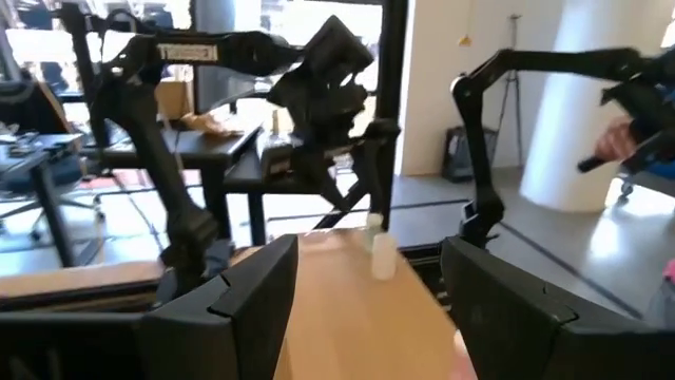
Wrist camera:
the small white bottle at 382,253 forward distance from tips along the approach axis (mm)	319
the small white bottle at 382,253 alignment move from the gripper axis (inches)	1.8 right, then 7.2 down
